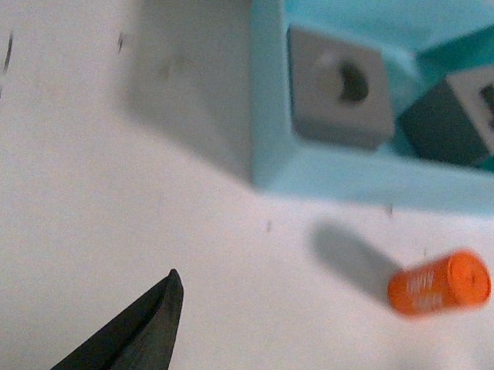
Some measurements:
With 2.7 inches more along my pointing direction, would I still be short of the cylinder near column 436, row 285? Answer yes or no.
yes

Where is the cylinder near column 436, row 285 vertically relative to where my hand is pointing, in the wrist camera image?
A correction of 6.1 inches down.

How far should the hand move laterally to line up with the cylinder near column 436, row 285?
3.8 inches right to line up with the cylinder near column 436, row 285.

